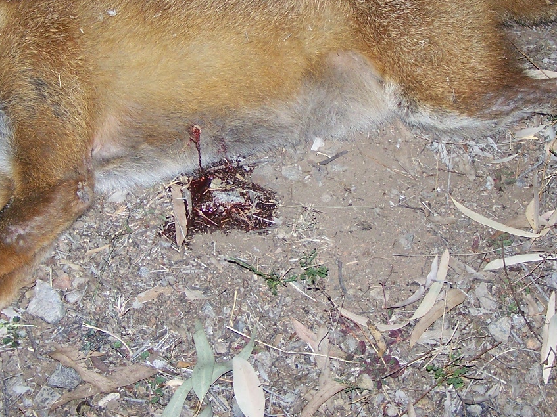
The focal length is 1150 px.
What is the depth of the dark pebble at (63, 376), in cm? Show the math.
Opposite edges: (51, 373), (78, 385)
Real size ≈ 2.5 cm
Size in the image = √((78 − 51)² + (385 − 373)²) = 30 px
Depth = focal length × real size ÷ size in the image = 1150 × 2.5 ÷ 30 = 95.8 cm
